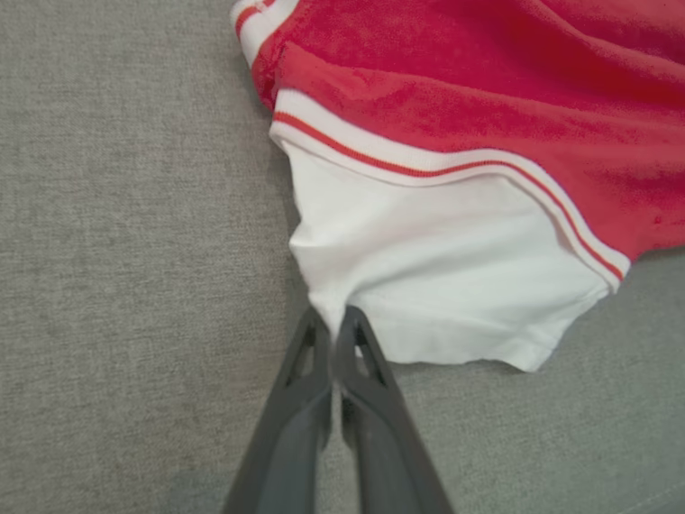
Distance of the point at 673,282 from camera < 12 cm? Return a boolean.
False
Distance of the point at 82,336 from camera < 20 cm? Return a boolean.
True
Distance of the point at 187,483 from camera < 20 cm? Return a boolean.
True
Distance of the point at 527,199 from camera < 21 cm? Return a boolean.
True
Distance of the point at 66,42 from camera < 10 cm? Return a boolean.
False
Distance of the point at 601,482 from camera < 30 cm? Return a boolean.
True
